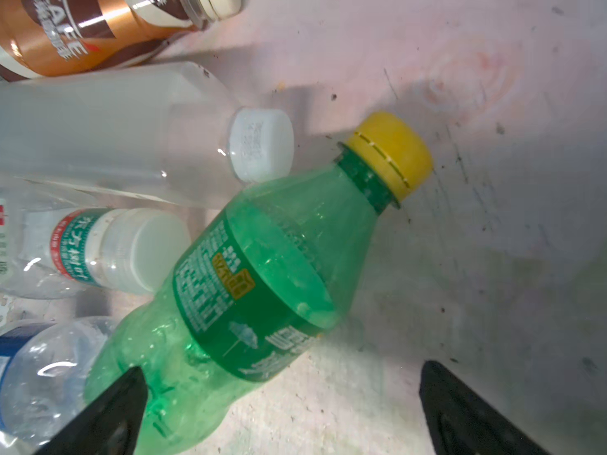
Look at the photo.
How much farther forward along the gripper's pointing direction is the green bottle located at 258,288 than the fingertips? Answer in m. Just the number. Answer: 0.006
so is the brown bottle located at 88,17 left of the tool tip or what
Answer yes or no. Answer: yes
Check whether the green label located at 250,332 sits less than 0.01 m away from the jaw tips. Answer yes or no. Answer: no
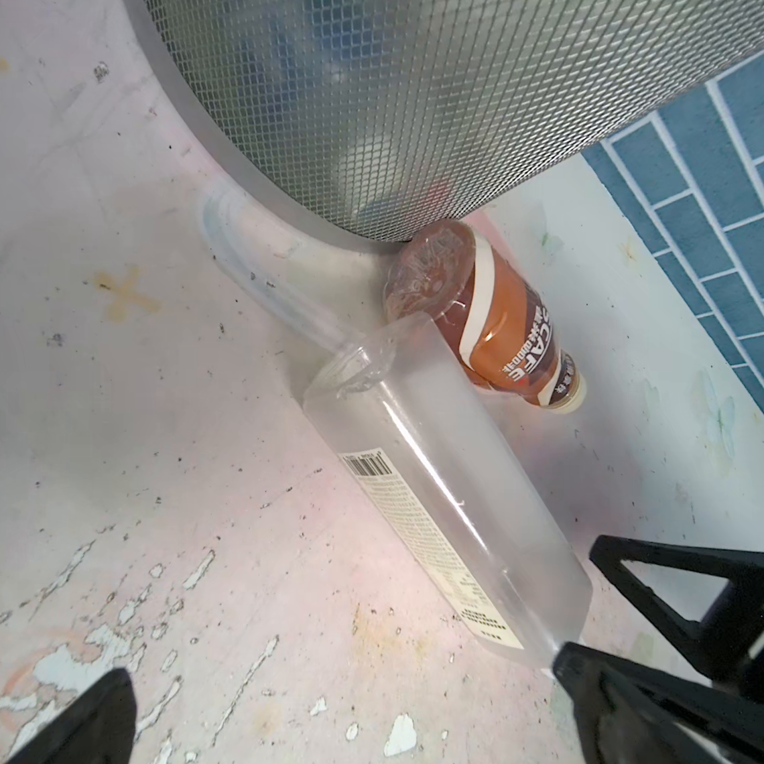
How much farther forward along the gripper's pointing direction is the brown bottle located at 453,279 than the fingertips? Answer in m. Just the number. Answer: 0.147
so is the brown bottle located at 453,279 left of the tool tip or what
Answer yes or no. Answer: no
